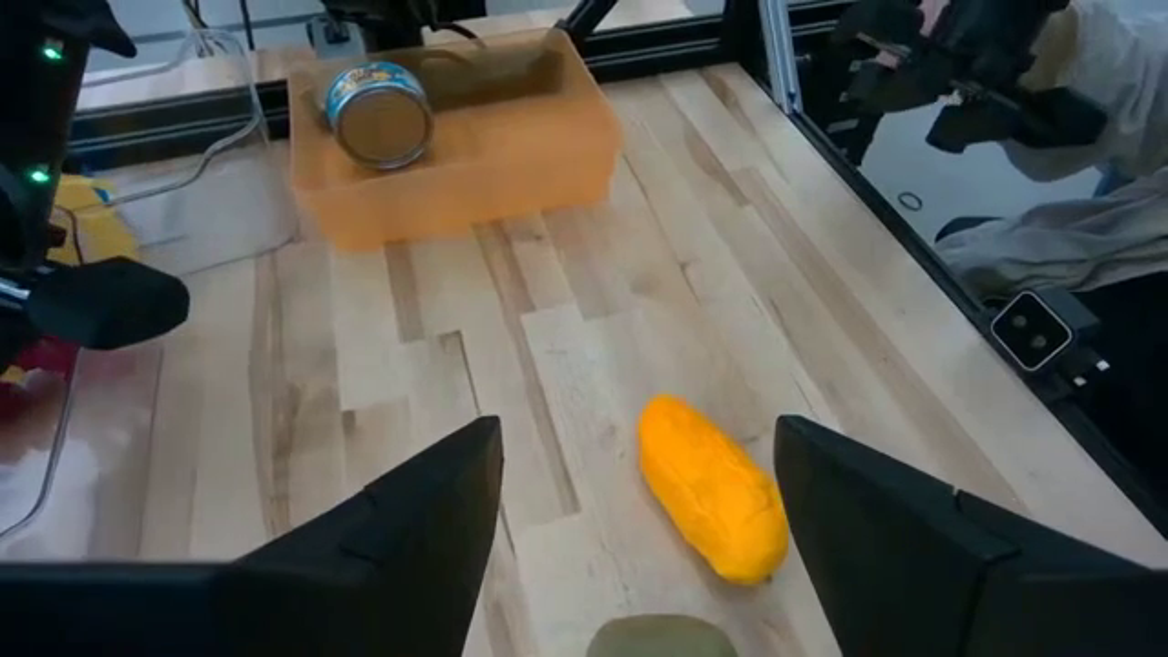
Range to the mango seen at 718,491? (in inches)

Around 12.1 inches

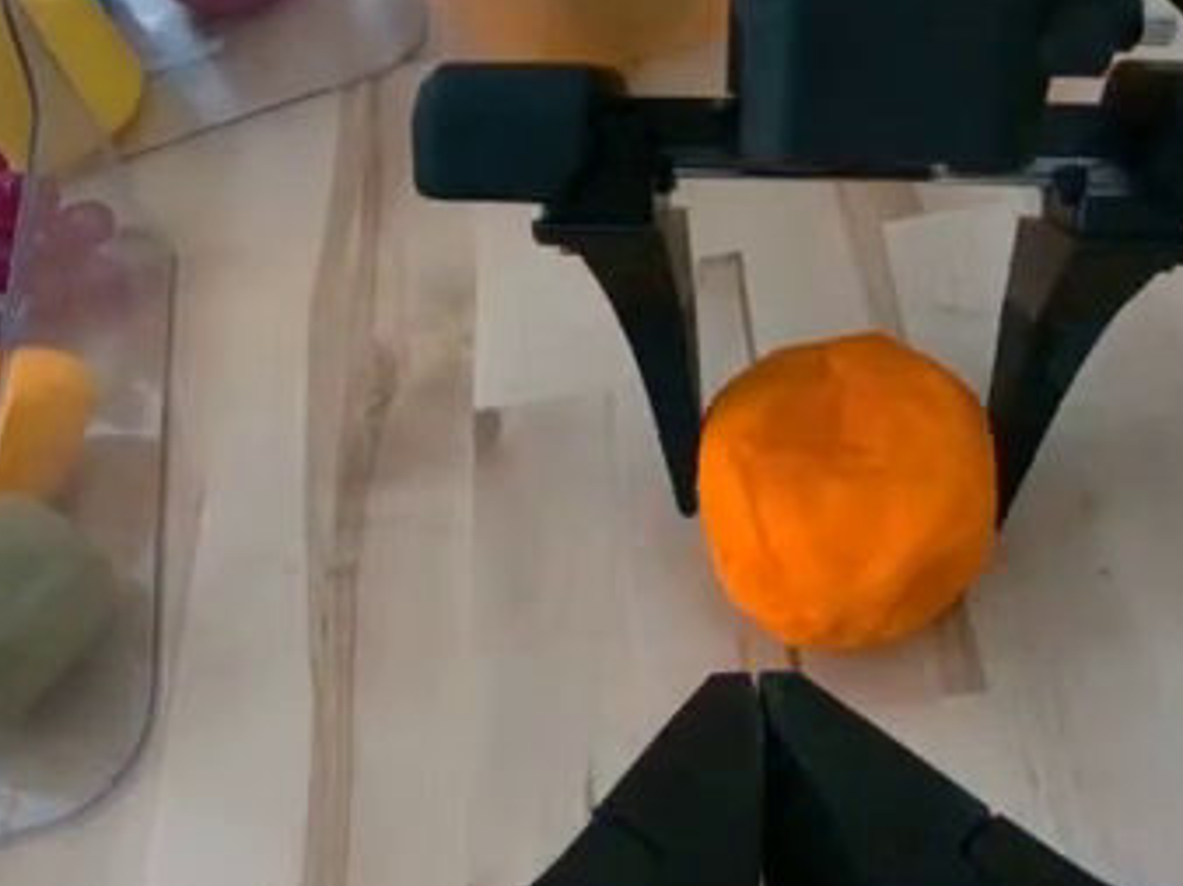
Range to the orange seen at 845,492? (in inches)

Around 9.7 inches

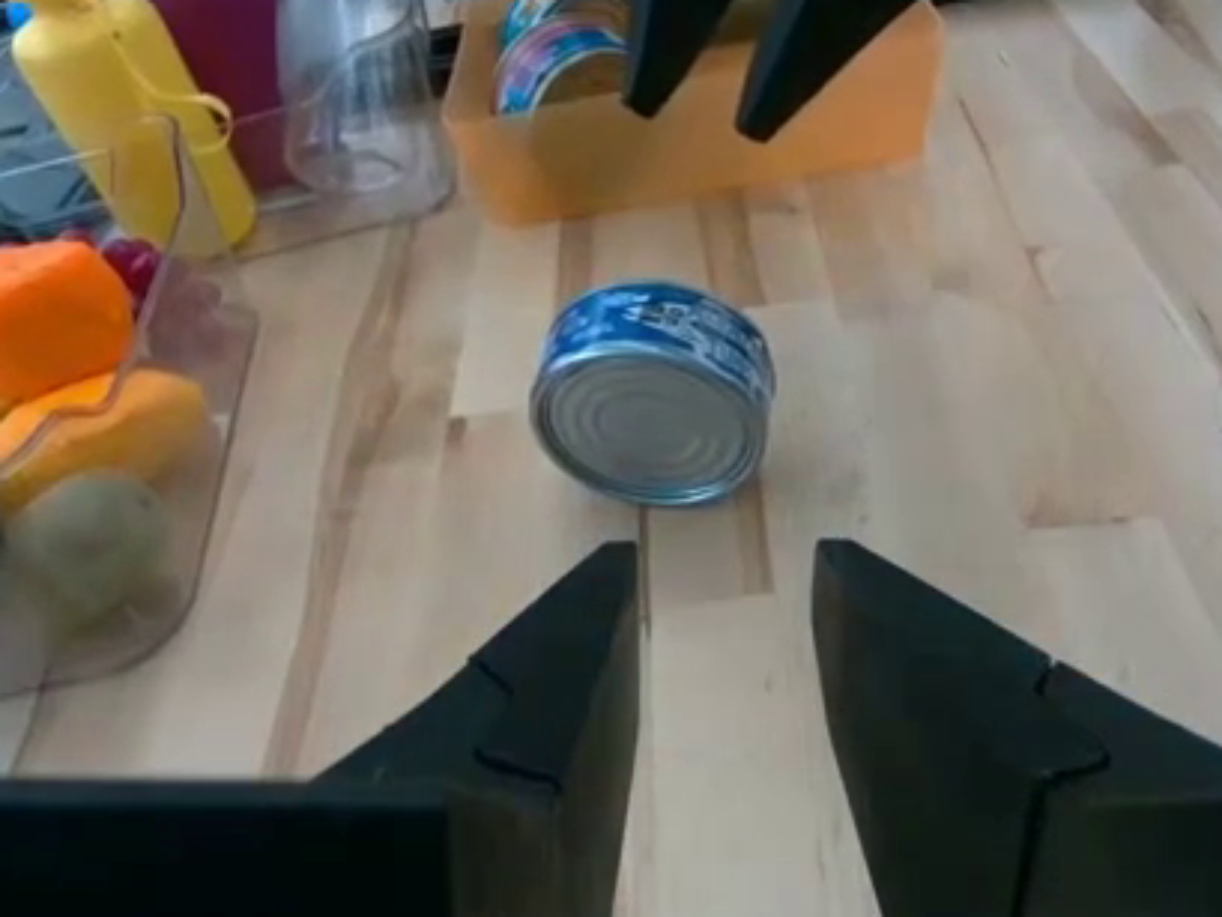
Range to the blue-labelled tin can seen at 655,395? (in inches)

Around 12.7 inches

